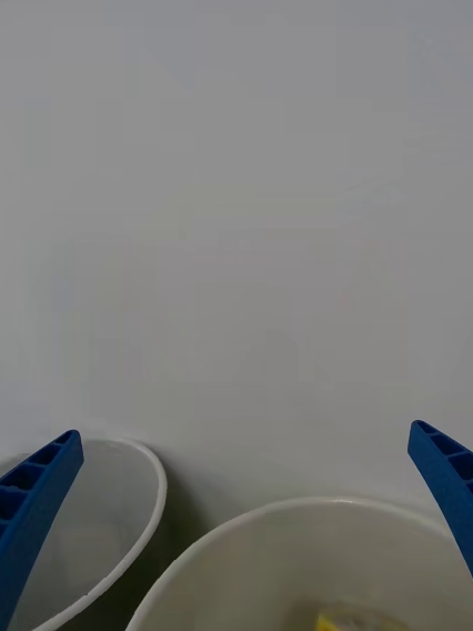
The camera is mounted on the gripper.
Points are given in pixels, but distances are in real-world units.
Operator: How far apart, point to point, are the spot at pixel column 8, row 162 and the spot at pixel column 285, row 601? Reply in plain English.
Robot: About 41 centimetres.
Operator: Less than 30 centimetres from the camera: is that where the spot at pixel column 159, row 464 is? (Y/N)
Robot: N
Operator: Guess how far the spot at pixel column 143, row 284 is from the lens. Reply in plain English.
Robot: The camera is 35 centimetres from the spot at pixel column 143, row 284.
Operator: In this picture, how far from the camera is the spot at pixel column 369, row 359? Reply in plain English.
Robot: The camera is 27 centimetres from the spot at pixel column 369, row 359.
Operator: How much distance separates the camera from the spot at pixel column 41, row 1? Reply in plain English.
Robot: About 32 centimetres from the camera.
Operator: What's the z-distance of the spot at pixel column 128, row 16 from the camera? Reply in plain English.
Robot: 29 centimetres, roughly.
